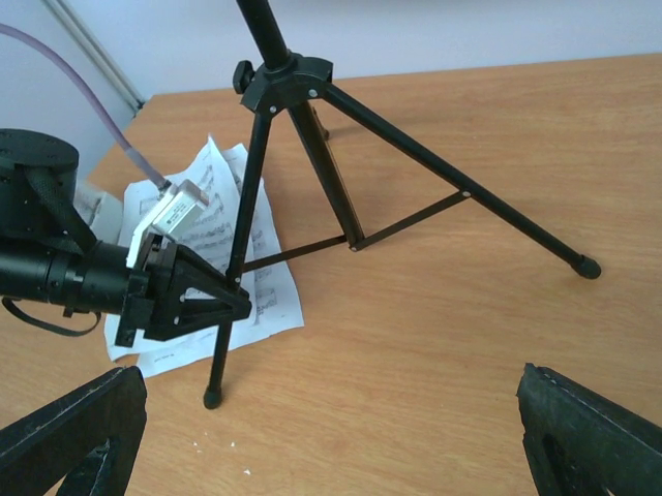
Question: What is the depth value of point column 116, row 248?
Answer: Around 32.8 cm.

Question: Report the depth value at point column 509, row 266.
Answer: Around 41.4 cm.

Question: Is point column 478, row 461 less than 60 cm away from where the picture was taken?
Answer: Yes.

